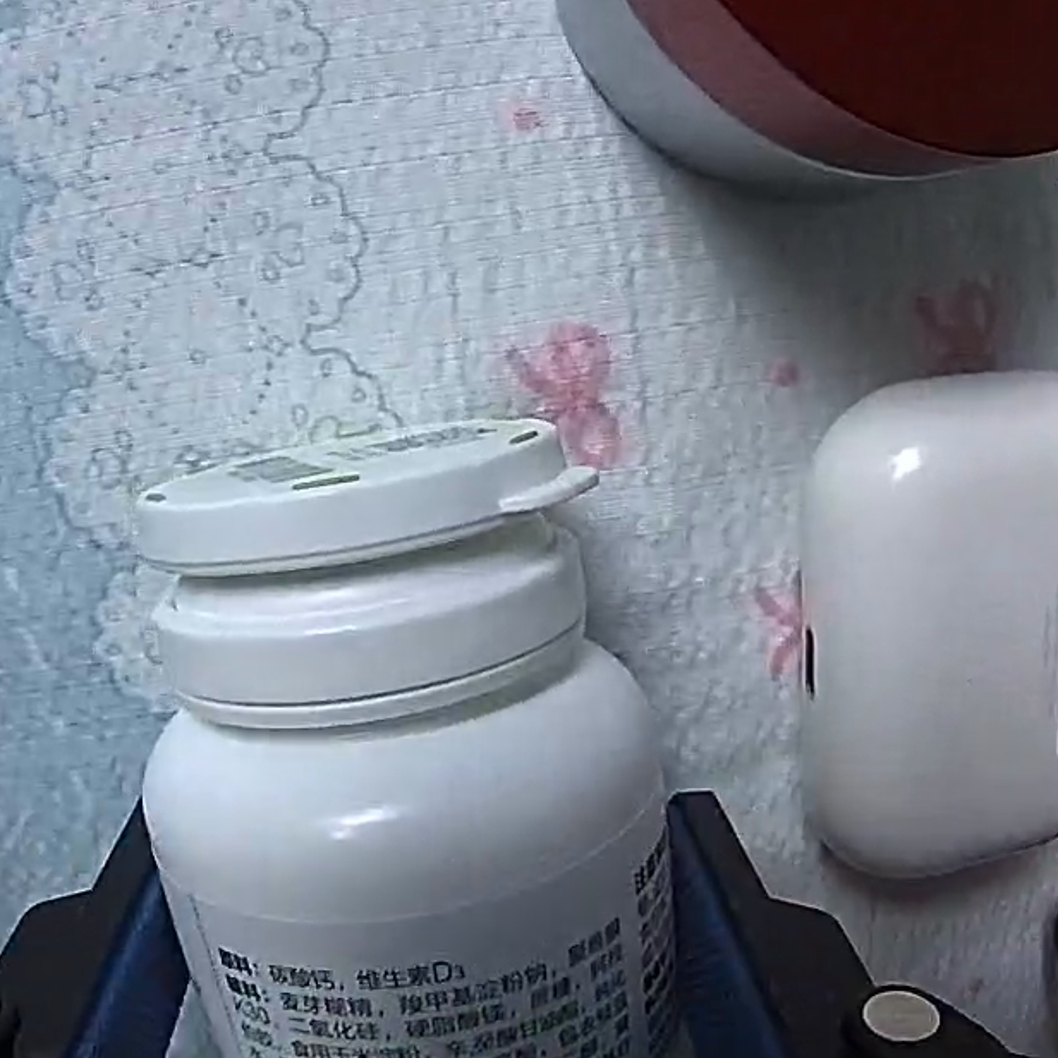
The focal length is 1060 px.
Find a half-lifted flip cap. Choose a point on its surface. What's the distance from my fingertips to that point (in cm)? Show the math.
Where the fingertips would meet: at (432, 822), depth ≈ 13.1 cm
Half-lifted flip cap: at (364, 502), depth ≈ 7.7 cm
Forward = object depth - fingertip depth = 7.7 - 13.1 = -5.4 cm
Right of the fingertips ≈ -0.5 cm
Down from the fingertips ≈ -3.8 cm
Distance = √(forward² + right² + down²) = √((-5.4)² + (-0.5)² + (-3.8)²) = 6.6 cm
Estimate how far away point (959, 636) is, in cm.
9.8
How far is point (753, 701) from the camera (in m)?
0.113
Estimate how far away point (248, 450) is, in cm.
10.6
